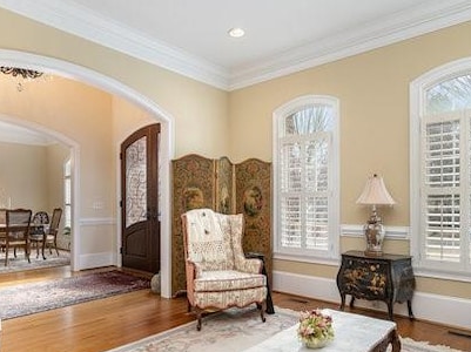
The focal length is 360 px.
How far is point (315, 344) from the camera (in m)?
2.139
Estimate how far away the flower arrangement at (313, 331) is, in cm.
217.4
